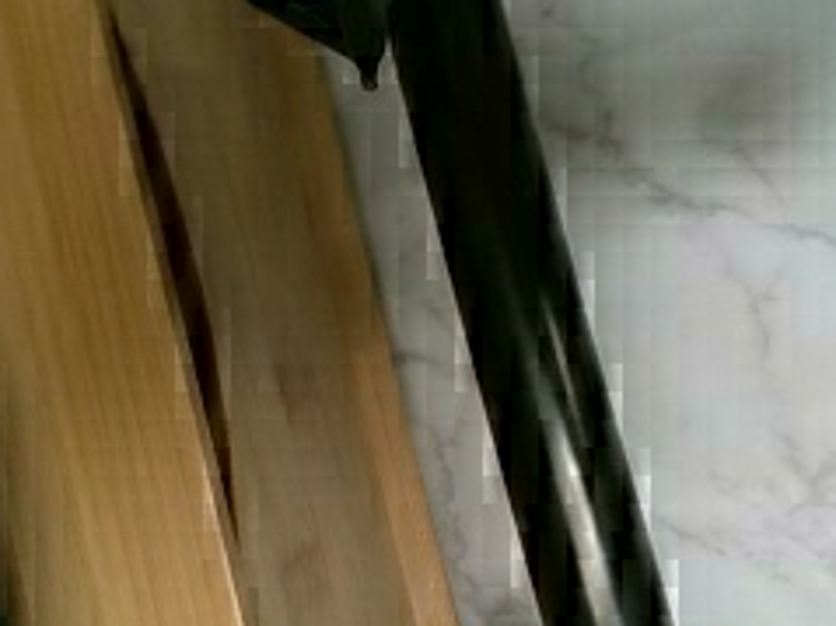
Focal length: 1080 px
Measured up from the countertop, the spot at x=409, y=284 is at 0 mm.
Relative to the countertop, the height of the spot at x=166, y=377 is 131 mm.
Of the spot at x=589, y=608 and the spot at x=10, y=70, the spot at x=589, y=608 is lower.
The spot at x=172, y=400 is 132 mm above the countertop.
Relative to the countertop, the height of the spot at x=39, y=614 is 133 mm.
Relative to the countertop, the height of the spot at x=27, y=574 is 133 mm.
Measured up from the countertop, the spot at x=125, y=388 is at 132 mm.
